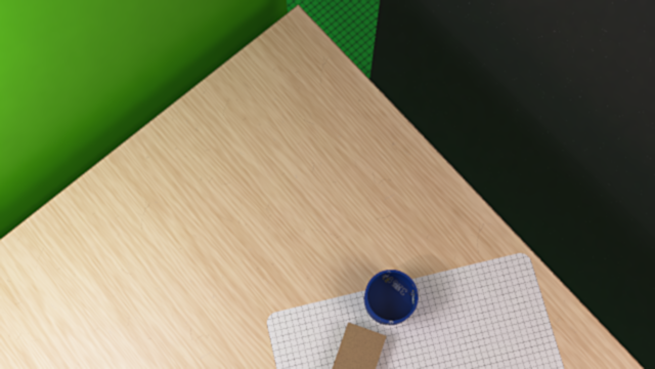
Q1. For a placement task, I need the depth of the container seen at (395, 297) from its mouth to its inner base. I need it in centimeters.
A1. 3.7 cm.

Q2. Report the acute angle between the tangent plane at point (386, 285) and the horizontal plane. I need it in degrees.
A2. 0 degrees.

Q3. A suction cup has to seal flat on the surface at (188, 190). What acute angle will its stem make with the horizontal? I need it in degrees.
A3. 90 degrees.

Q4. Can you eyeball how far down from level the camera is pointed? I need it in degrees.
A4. 75 degrees.

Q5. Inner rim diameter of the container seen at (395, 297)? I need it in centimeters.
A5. 6.3 cm.

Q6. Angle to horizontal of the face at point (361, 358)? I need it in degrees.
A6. 0 degrees.

